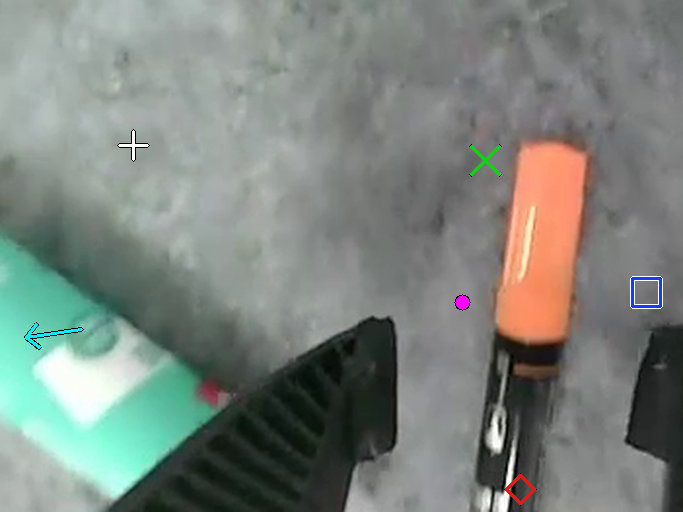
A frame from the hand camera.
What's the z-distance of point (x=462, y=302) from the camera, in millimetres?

132 millimeters

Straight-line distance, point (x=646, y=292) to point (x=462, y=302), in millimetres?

28 millimeters

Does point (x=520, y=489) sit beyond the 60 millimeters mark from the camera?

yes

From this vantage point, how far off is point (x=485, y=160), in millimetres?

126 millimeters

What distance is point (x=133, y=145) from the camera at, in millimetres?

137 millimeters

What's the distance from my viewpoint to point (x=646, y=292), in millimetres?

125 millimeters

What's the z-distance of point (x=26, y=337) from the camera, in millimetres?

128 millimeters

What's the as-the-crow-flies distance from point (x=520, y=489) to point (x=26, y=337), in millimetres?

72 millimeters

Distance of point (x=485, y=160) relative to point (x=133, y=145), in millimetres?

53 millimeters

